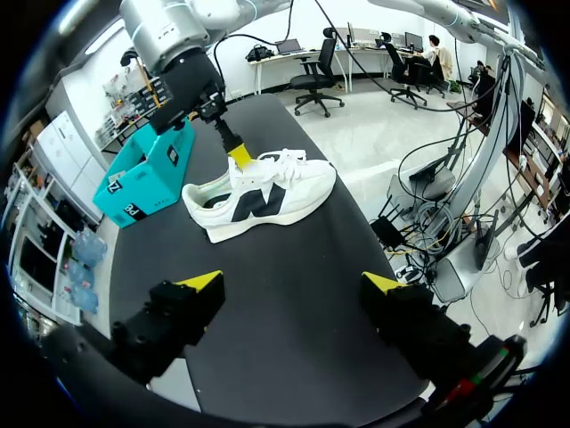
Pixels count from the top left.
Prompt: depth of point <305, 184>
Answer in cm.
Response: I'd say 33.7 centimeters.

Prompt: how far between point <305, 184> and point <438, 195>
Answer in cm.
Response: They're about 100.7 centimeters apart.

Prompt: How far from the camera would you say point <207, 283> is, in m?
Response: I'd estimate 0.082 meters.

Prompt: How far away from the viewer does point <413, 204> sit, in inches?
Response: I'd estimate 33.4 inches.

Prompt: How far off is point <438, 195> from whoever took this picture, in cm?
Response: 85.7 centimeters or so.

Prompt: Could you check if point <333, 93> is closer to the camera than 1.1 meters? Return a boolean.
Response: False

